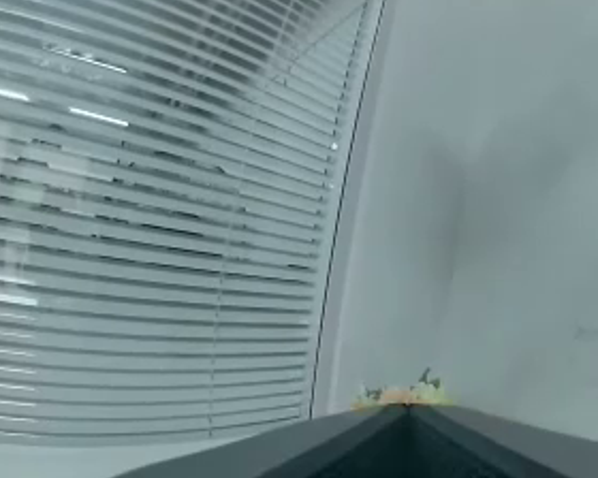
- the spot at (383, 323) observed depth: 57 cm
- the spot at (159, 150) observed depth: 42 cm
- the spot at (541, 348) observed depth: 43 cm
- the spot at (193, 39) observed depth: 42 cm
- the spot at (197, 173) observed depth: 44 cm
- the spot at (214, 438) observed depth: 44 cm
